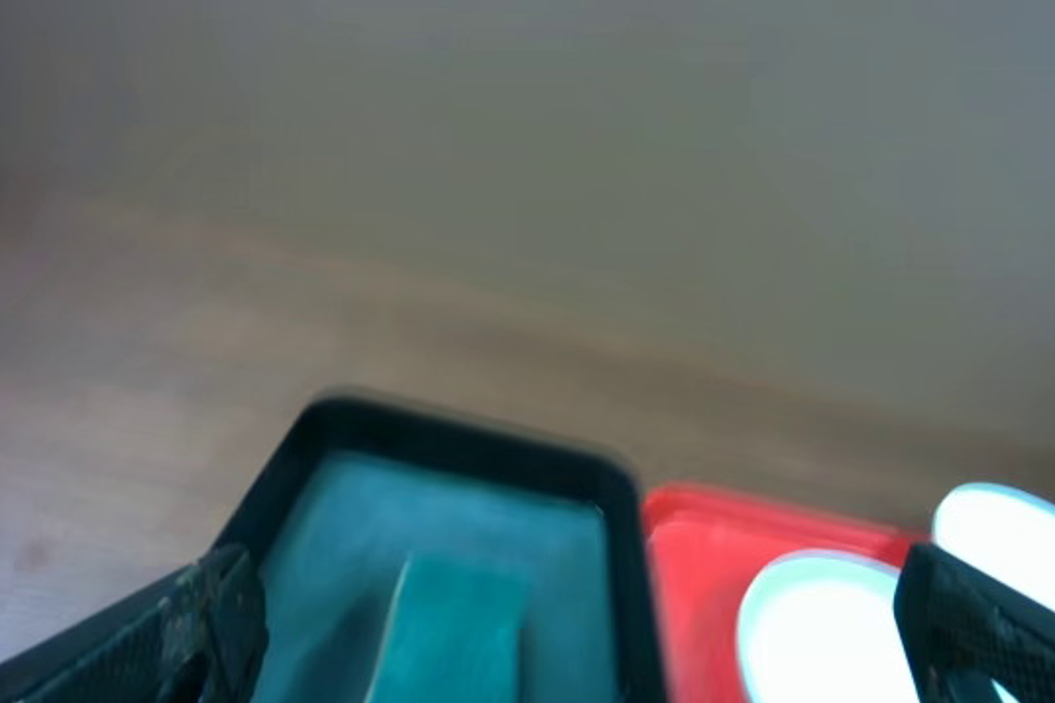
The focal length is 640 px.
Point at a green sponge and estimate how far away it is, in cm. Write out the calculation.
Pixel: (454, 617)
Opposite edges: (387, 630), (517, 640)
Size in the image = √((517 - 387)² + (640 - 630)²) = 130 px
Actual size ≈ 5.1 cm
Depth = focal length × actual size / size in the image = 640 × 5.1 / 130 = 25.1 cm
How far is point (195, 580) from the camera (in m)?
0.081
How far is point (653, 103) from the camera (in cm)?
53.5
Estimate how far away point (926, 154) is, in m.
0.555
